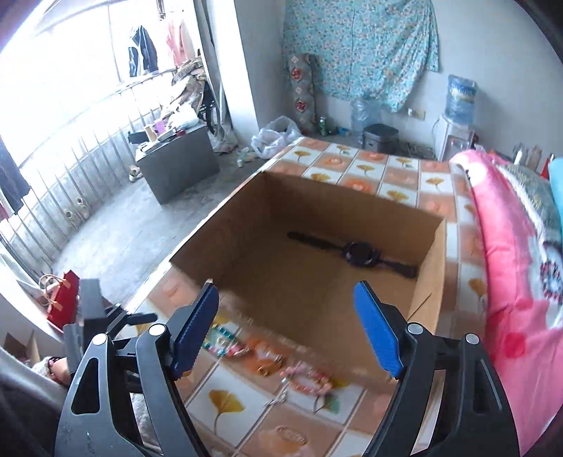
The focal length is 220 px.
Q1. the depth at pixel (166, 228)? Report lengths in feet. Answer in JSON.
A1. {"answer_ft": 4.0}

Q2. am i right that pixel (441, 147) is further from camera than pixel (277, 253)
Answer in JSON.
A2. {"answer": true}

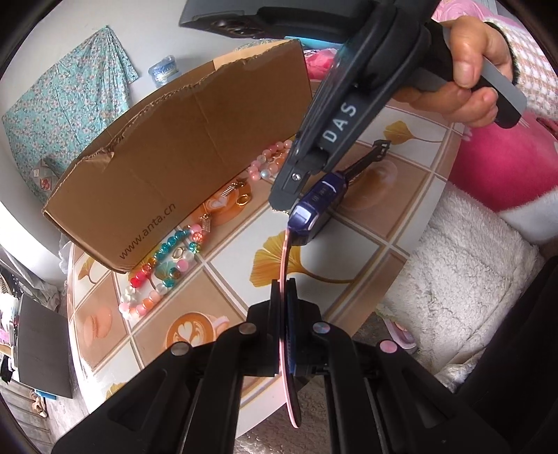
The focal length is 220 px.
Q3. the depth at pixel (431, 118)? Report lengths in feet. Answer in JSON.
A3. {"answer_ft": 0.7}

Q4. am i right that pixel (403, 290) is further from camera than pixel (97, 195)
Answer in JSON.
A4. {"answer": true}

